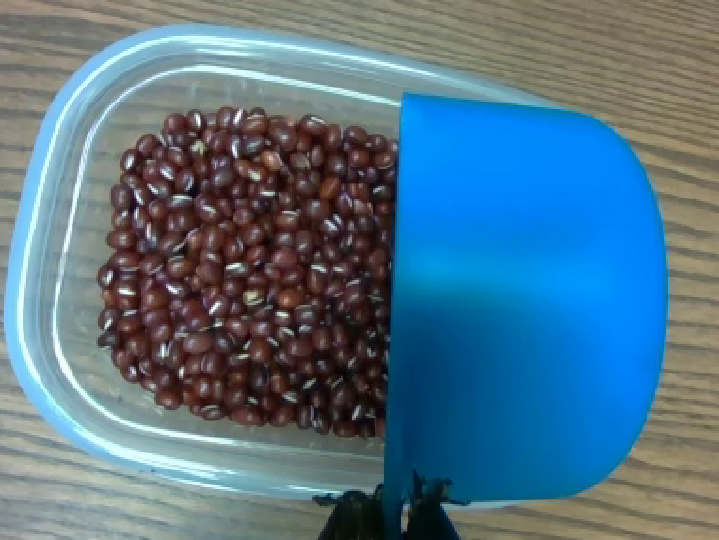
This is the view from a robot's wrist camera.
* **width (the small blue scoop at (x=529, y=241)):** 45 millimetres
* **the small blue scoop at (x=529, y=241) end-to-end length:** 67 millimetres
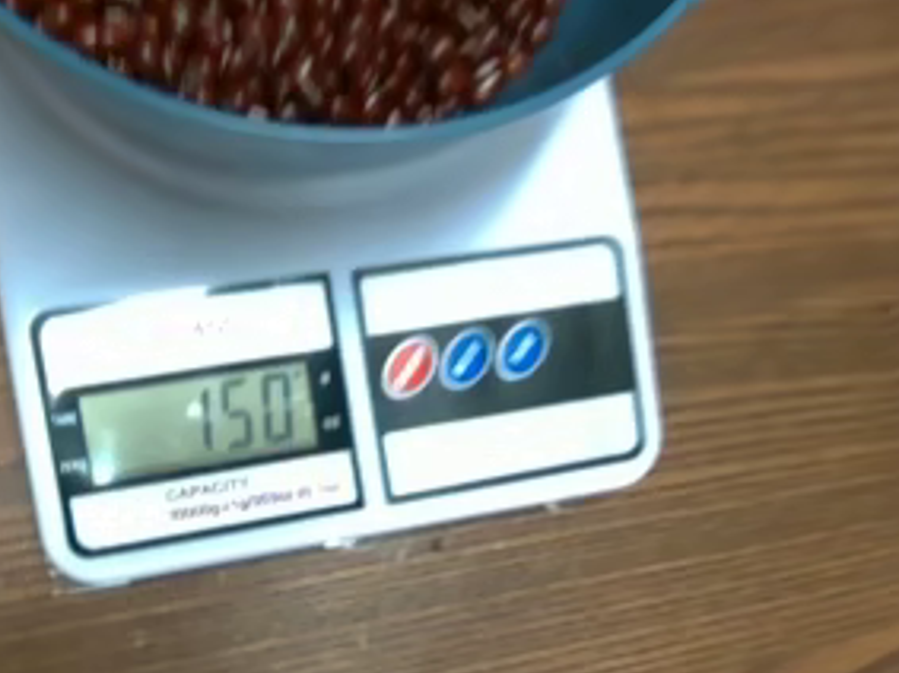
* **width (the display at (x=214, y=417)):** 20 millimetres
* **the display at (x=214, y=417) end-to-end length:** 52 millimetres
